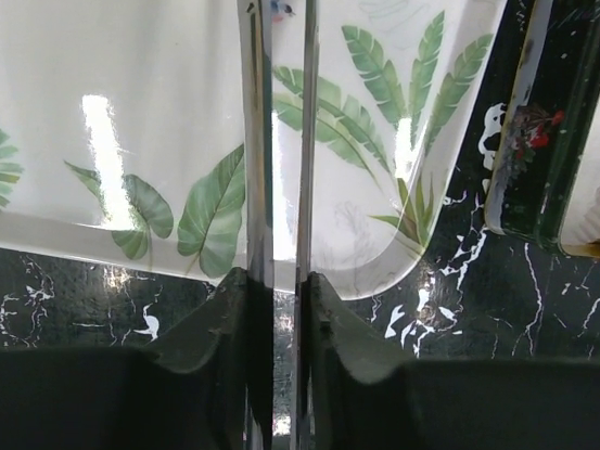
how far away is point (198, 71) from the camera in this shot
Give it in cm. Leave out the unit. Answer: 19.3
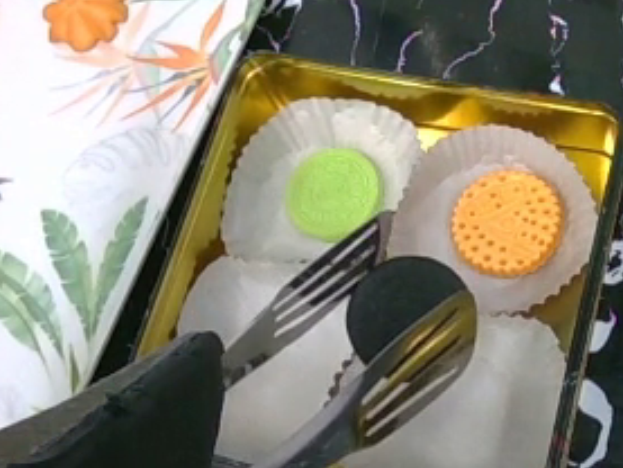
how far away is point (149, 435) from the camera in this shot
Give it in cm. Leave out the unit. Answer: 12.4
